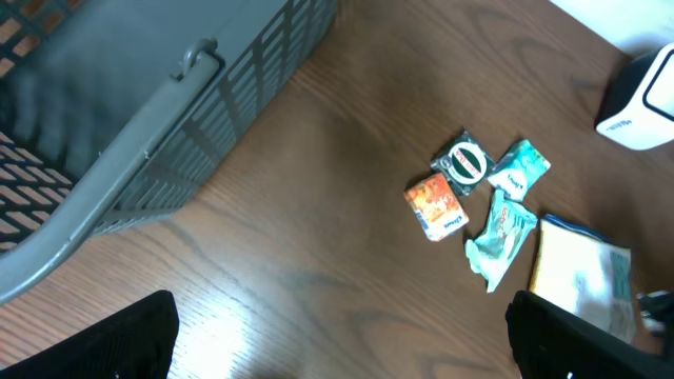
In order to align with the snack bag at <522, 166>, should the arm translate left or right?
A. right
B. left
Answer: A
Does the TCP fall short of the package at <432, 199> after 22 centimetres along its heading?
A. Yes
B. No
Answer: A
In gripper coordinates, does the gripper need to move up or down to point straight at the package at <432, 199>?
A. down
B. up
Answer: A
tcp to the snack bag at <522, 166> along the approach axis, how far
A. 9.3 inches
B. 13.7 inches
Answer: B
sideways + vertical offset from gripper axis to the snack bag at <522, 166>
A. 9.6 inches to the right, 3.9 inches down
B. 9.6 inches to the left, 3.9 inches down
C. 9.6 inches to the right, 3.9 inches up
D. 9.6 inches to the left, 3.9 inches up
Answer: A
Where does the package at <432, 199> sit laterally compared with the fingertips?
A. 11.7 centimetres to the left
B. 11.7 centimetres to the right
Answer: B
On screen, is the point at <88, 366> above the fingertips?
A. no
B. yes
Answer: A
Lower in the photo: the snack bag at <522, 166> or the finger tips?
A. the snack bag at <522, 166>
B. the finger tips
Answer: B
